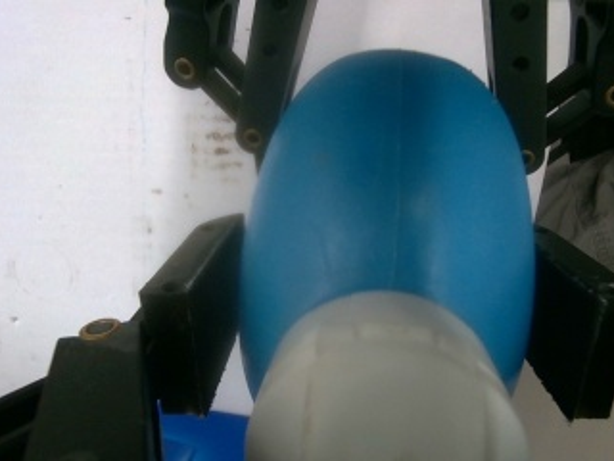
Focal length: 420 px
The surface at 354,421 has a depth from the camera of 4.9cm.
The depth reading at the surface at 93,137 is 32.5cm.
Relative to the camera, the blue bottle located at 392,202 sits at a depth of 6.6cm.
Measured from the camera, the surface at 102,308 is 35.3cm away.
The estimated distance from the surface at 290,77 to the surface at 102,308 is 32.0cm.
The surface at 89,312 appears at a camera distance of 35.5cm.
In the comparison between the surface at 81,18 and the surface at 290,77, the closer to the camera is the surface at 290,77.
